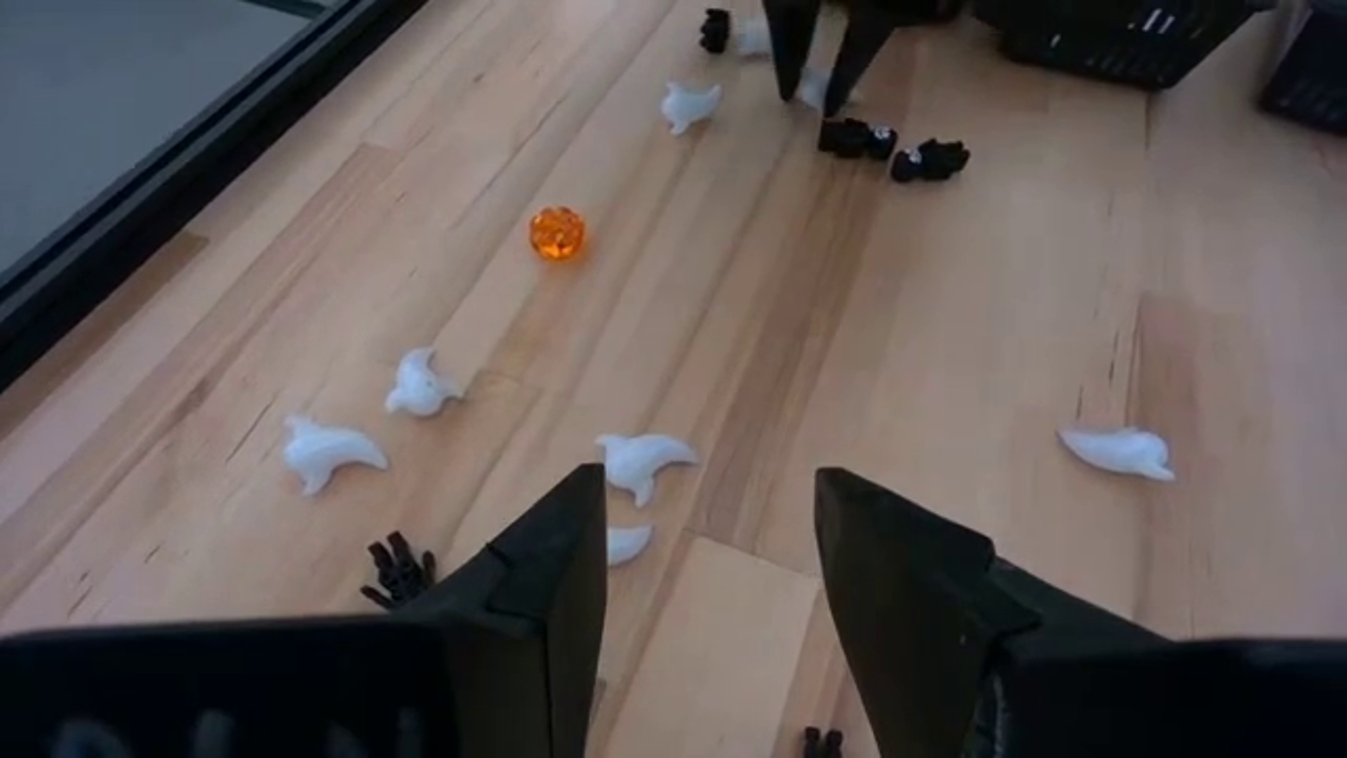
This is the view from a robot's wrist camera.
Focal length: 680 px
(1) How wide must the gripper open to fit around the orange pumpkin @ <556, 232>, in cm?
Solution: 2.2 cm, roughly.
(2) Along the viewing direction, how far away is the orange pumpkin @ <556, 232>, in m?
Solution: Somewhere near 0.278 m.
